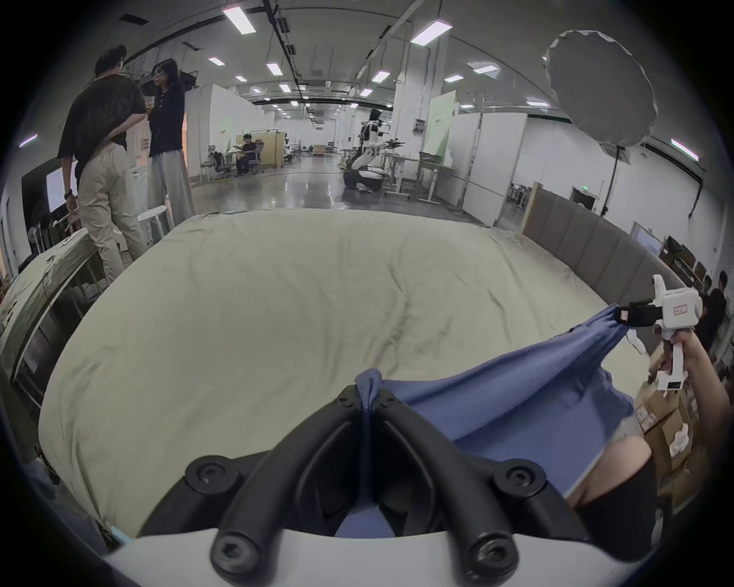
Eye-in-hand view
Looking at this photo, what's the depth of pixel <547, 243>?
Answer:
Roughly 98.6 centimetres from the viewpoint.
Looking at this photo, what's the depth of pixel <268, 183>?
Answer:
Roughly 403.5 centimetres from the viewpoint.
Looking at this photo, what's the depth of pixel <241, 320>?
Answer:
Roughly 34.4 centimetres from the viewpoint.
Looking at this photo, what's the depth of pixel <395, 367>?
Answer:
Roughly 31.1 centimetres from the viewpoint.
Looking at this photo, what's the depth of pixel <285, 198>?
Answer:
Roughly 303.5 centimetres from the viewpoint.
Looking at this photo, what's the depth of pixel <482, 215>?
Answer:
Roughly 284.2 centimetres from the viewpoint.
